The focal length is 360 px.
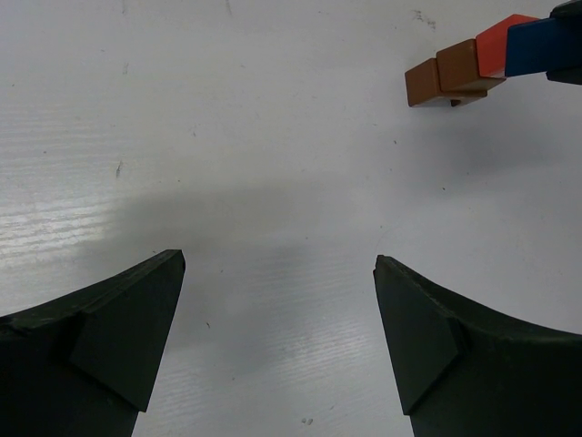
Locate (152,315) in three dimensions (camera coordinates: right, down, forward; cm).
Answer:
(-4.7, 3.1, 12.0)

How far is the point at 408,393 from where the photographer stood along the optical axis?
0.106 meters

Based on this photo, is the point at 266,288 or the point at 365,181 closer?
the point at 266,288

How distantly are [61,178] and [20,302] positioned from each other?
6.9cm

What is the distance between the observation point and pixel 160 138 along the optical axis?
0.716ft

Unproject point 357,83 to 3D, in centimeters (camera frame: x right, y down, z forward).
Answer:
(5.2, -10.7, 27.6)

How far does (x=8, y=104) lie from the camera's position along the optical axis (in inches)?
7.40

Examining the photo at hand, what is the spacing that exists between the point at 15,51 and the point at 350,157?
215 mm

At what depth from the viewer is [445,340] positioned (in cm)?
8.2

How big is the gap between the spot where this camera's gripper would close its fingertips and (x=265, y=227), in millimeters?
96

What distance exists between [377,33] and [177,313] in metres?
0.259

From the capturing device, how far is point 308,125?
0.259 meters

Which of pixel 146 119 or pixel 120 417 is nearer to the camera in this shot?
pixel 120 417

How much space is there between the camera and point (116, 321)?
0.095 metres

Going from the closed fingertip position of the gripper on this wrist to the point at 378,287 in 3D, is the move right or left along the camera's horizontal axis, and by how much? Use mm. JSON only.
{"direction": "right", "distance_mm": 41}

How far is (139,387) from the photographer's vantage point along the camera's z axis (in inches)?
4.35

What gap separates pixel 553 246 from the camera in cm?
37.0

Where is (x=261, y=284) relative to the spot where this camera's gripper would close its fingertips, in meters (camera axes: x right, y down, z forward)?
(-0.014, 0.026, 0.093)

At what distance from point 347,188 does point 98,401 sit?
0.217 metres

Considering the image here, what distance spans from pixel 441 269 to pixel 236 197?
0.622ft

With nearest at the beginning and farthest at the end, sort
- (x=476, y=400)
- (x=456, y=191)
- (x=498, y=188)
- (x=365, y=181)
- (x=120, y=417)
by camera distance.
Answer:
(x=476, y=400), (x=120, y=417), (x=365, y=181), (x=456, y=191), (x=498, y=188)

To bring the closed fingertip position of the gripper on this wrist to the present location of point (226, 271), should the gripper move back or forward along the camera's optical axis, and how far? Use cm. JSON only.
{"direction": "forward", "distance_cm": 8.4}

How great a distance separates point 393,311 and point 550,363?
7.4cm

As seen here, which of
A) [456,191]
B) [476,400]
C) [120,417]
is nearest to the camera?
[476,400]

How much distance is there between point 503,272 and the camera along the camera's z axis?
33.9cm

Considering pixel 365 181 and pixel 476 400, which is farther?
pixel 365 181

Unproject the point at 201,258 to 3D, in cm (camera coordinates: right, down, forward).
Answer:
(-5.7, 2.3, 22.7)
